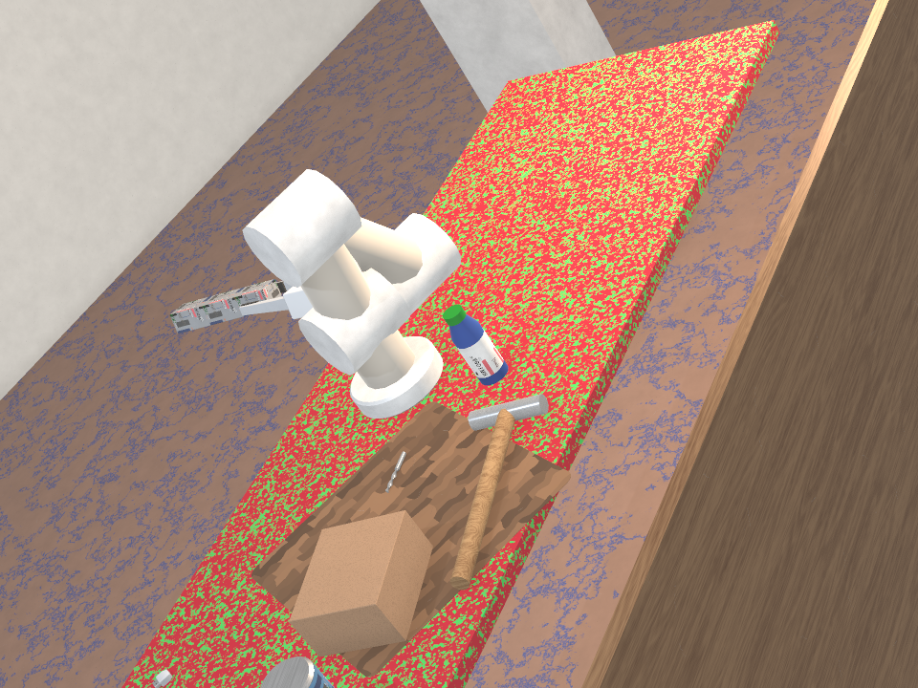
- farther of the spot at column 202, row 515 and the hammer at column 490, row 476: the spot at column 202, row 515
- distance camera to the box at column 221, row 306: 254 cm
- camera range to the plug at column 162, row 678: 206 cm
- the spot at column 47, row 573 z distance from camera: 411 cm
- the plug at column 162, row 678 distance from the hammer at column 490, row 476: 51 cm
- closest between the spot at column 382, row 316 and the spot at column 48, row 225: the spot at column 382, row 316
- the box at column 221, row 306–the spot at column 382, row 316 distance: 44 cm
